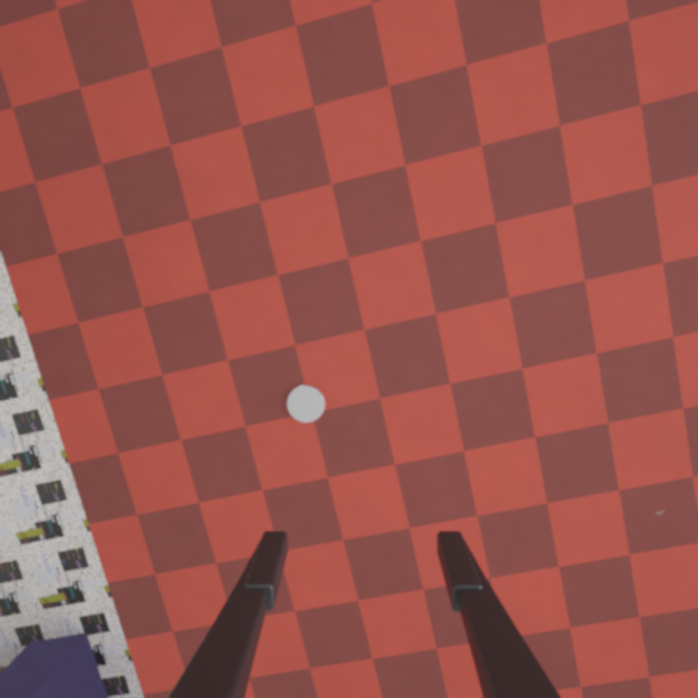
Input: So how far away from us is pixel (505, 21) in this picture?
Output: 22.1 centimetres.
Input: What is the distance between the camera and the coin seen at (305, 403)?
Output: 25.2 centimetres.
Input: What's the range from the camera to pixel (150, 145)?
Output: 24.0 centimetres.
